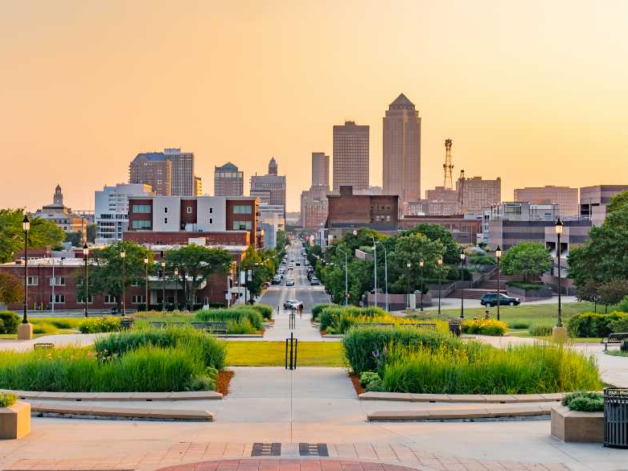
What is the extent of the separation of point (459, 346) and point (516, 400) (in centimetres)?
408

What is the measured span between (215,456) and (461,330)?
29616 mm

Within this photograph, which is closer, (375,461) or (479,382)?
(375,461)

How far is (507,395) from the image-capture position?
21.6m

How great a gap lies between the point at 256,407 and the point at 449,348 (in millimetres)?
6262

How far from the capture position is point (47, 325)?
5039 centimetres

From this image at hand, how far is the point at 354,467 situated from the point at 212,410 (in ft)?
20.7

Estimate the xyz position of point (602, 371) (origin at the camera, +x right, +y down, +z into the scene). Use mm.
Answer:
(8611, 4068, 27165)

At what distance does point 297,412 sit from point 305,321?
48420 mm

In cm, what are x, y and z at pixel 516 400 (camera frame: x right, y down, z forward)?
(465, 380, 2086)

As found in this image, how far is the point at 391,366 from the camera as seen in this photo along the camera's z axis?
22995mm

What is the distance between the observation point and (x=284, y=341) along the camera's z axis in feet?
127

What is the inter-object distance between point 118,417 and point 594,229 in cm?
5994

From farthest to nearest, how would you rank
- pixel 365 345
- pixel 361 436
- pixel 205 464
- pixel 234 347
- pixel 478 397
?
1. pixel 234 347
2. pixel 365 345
3. pixel 478 397
4. pixel 361 436
5. pixel 205 464

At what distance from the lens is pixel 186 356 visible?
2300 cm

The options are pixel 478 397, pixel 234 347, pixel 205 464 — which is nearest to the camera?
pixel 205 464

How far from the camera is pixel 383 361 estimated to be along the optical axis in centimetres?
2434

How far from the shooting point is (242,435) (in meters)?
17.7

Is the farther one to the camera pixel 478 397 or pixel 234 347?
pixel 234 347

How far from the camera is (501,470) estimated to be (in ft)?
49.0

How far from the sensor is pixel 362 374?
2440 centimetres

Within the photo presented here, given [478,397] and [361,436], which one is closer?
[361,436]

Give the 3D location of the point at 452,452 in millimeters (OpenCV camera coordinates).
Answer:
(2500, 3921, 16397)
